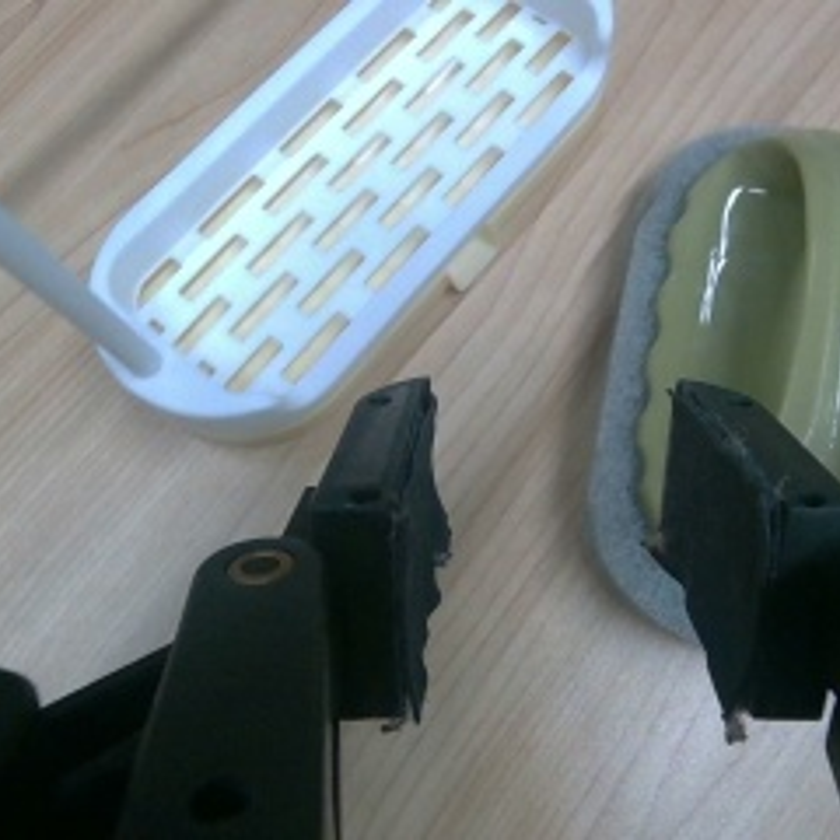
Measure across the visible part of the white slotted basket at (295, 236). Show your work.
True size ≈ 7.2 cm
Edges: (264, 88), (447, 282)
Apparent size = √((447 - 264)² + (282 - 88)²) = 267 px
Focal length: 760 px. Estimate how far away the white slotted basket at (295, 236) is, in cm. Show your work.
Distance from the camera = focal length × true size / apparent size = 760 × 7.2 / 267 = 20.5 cm
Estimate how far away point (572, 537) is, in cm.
19.3
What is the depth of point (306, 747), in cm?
5.2
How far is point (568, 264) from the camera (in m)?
0.213
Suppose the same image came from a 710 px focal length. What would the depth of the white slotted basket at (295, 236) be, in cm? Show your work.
Distance from the camera = focal length × true size / apparent size = 710 × 7.2 / 267 = 19.1 cm
